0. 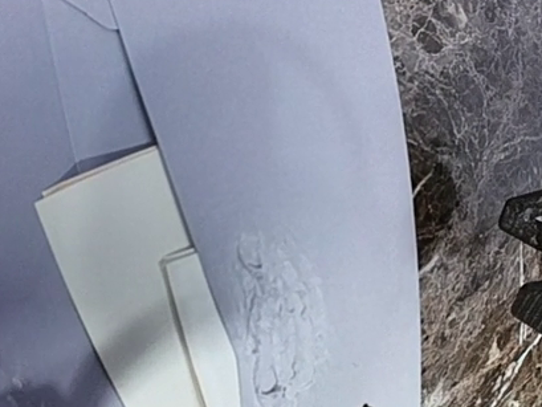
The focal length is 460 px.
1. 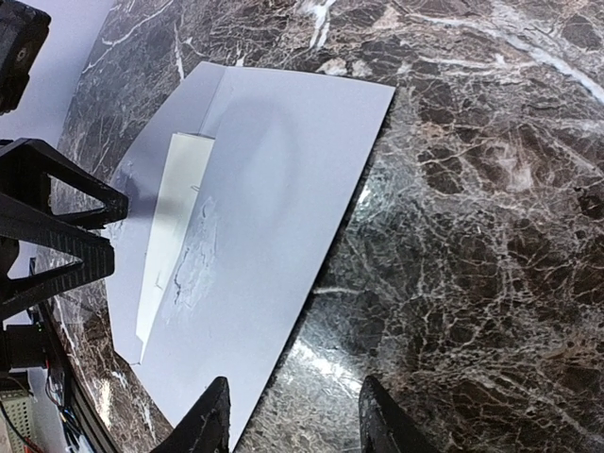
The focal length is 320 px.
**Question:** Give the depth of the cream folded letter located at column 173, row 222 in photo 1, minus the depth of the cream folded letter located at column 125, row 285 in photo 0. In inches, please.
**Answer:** 3.0in.

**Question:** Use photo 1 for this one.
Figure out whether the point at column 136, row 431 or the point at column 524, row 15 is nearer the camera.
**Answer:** The point at column 524, row 15.

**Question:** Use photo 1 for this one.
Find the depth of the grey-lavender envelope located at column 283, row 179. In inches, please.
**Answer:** 5.6in.

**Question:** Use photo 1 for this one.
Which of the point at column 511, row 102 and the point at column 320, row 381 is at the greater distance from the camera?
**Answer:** The point at column 320, row 381.

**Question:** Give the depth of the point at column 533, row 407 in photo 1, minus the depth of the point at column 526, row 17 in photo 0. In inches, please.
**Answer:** -5.4in.

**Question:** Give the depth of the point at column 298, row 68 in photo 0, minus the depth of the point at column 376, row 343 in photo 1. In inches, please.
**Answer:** 0.8in.

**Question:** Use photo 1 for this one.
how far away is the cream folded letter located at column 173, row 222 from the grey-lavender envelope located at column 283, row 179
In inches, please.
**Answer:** 3.3in.

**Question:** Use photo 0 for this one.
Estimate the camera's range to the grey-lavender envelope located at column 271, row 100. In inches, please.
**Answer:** 5.1in.

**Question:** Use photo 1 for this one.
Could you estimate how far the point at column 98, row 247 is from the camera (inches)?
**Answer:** 4.9in.

